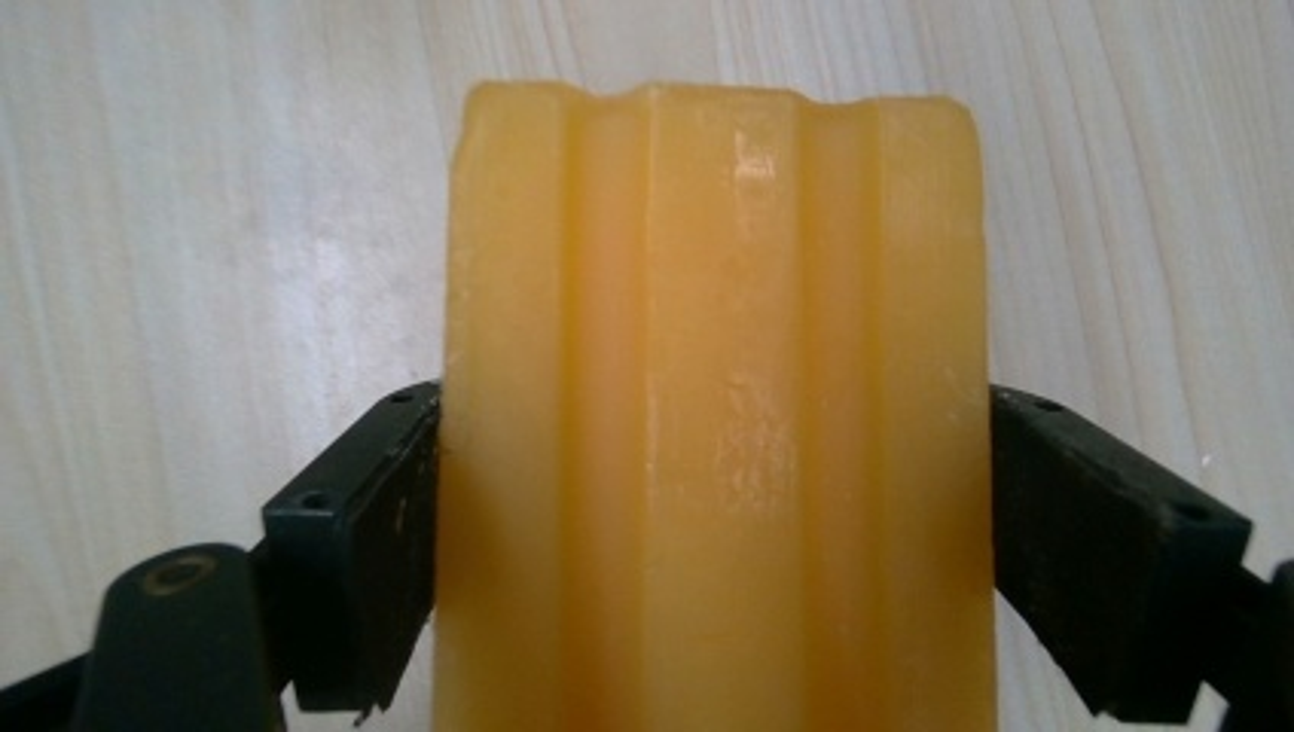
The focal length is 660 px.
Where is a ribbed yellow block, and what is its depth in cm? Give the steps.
Location: (715, 571)
Opposite edges: (447, 408), (984, 408)
Apparent size = 984 - 447 = 537 px
Real size ≈ 6.3 cm
Distance = focal length × real size / apparent size = 660 × 6.3 / 537 = 7.7 cm
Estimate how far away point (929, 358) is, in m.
0.076
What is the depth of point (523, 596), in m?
0.076
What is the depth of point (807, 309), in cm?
7.7
